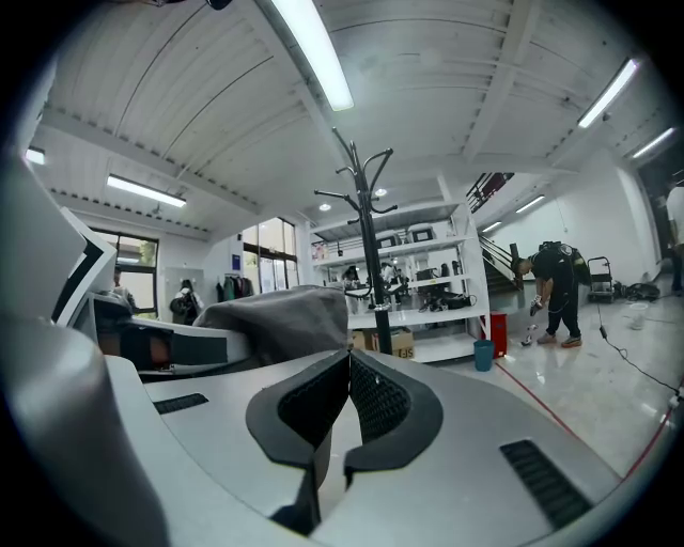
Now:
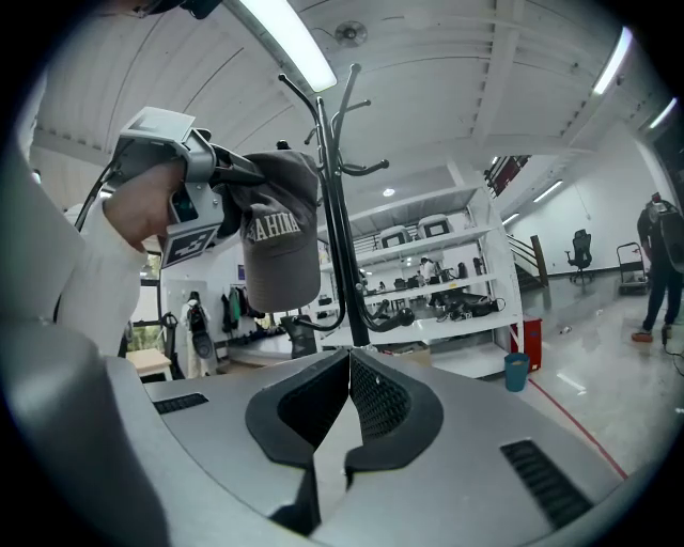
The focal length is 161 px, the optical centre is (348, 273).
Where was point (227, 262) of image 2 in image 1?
[222, 251]
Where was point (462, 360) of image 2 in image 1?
[439, 345]
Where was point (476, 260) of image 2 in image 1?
[454, 262]
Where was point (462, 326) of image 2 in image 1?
[439, 316]
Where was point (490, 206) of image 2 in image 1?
[468, 220]
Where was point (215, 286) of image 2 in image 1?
[210, 275]
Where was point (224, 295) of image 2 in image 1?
[219, 284]
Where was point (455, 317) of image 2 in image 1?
[434, 309]
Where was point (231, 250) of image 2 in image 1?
[226, 240]
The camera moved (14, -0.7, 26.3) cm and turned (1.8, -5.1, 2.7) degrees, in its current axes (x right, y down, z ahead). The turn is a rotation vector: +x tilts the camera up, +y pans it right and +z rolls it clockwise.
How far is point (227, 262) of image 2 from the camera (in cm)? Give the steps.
In image 1: (222, 251)
Lens distortion: too large to triangulate
Estimated depth ≈ 339.0 cm
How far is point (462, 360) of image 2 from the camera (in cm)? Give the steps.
In image 1: (439, 345)
Lens distortion: too large to triangulate
Estimated depth ≈ 127.6 cm
